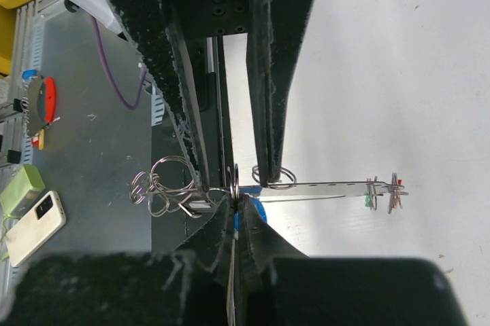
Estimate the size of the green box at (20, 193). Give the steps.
True size: about 11.2 cm
Endpoints: (4, 214), (38, 171)
Size in pixels = sqrt((38 - 4)^2 + (214 - 171)^2) = 55 px
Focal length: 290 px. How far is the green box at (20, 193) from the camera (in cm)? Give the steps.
Depth = focal length * true size / size in pixels = 290 * 11.2 / 55 = 59.1 cm
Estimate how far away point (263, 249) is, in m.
0.080
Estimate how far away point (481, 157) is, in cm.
31.6
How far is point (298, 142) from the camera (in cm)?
40.3
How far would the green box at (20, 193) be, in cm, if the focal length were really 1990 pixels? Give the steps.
Depth = focal length * true size / size in pixels = 1990 * 11.2 / 55 = 405.2 cm
